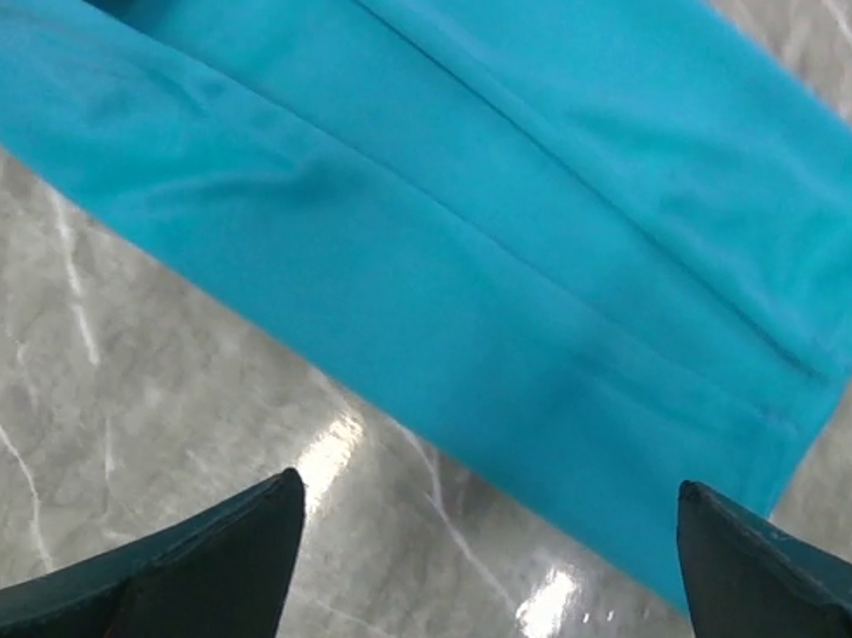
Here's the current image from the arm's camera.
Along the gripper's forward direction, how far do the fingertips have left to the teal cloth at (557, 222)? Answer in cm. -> About 17.2 cm
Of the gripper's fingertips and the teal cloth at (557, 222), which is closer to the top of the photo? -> The teal cloth at (557, 222)
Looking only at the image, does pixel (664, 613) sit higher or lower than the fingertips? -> Lower
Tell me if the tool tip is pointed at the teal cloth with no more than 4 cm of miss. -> No
